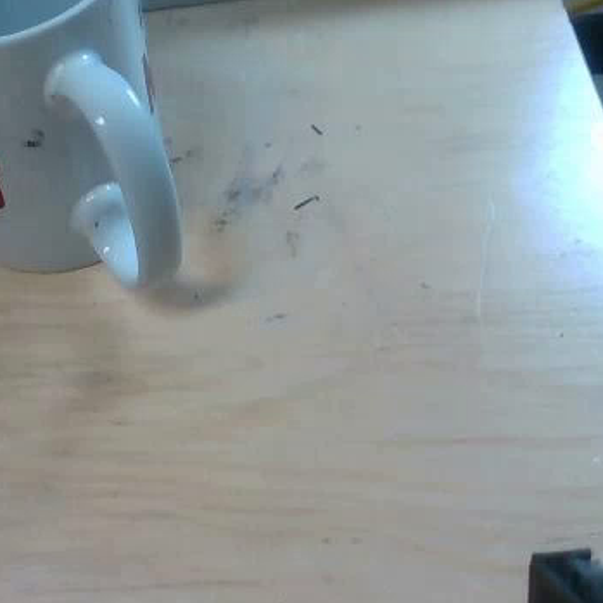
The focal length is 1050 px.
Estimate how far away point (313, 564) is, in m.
0.298
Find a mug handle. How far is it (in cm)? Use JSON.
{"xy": [151, 256], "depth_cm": 31.5}
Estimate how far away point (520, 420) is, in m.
0.316
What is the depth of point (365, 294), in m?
0.350
